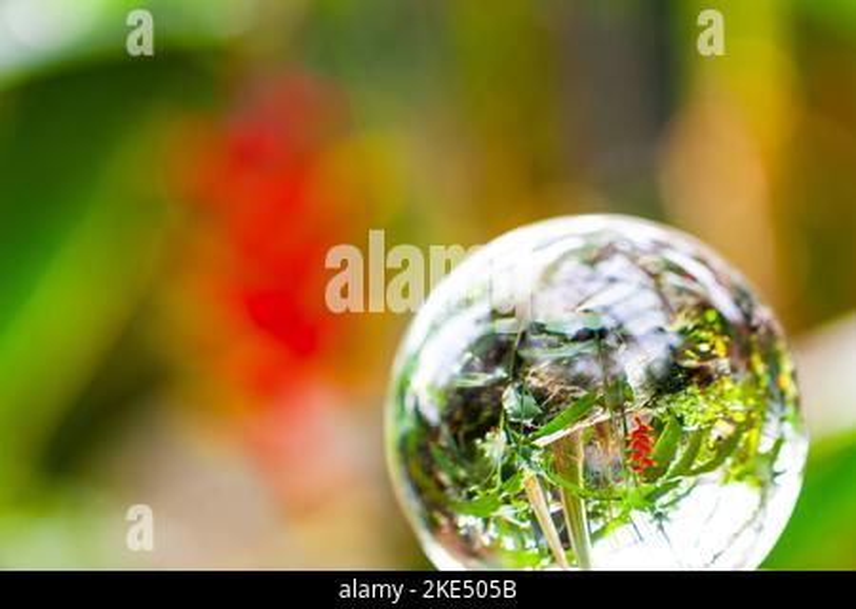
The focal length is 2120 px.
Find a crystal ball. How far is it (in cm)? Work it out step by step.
Pixel: (596, 406)
Edges: (390, 398), (797, 413)
Apparent size = sqrt((797 - 390)^2 + (413 - 398)^2) = 407 px
Actual size: about 8.0 cm
Depth = focal length * actual size / apparent size = 2120 * 8.0 / 407 = 41.7 cm
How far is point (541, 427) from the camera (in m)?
0.406
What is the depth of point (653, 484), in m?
0.406
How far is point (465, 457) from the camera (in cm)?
41.9
